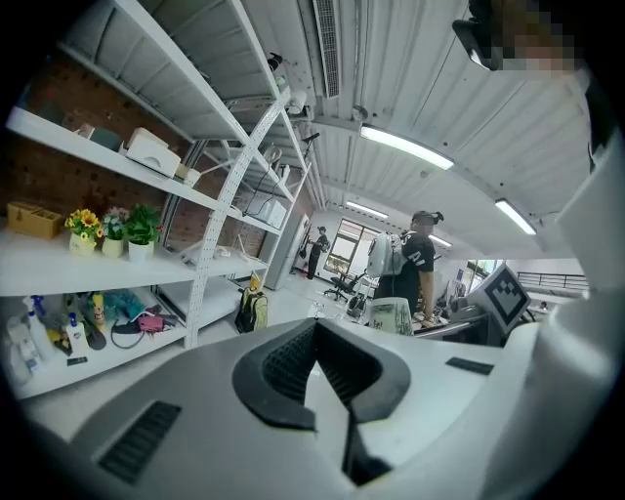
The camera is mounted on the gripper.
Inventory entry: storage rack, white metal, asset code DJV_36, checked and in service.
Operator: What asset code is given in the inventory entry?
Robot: The asset code is DJV_36.
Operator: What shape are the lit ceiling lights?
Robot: Long, narrow strips.
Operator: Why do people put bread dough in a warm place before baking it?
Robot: Warmth helps the yeast work faster so the dough rises.
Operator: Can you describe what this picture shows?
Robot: It is a fisheye view past a gripper of a bright room with white metal shelves on the left holding potted flowers and bottles, and people standing further back.
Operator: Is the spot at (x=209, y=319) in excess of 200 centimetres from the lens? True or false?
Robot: false
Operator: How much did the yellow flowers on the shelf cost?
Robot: I can't tell their price from the photo.
